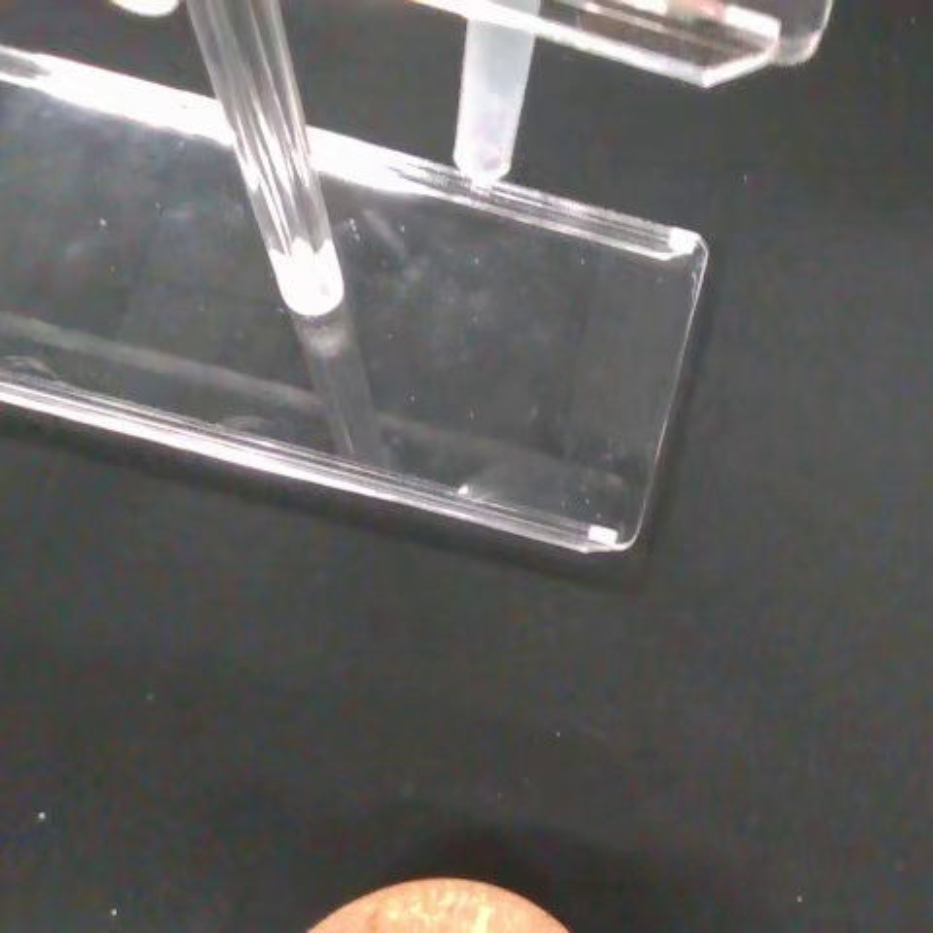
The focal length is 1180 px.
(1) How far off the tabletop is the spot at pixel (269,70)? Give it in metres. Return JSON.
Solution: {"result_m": 0.099}
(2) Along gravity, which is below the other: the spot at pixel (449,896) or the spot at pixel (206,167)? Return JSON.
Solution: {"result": "spot at pixel (206,167)"}
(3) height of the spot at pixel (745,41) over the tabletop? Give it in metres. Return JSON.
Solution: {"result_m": 0.172}
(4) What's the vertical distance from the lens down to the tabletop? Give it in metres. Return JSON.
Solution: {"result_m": 0.291}
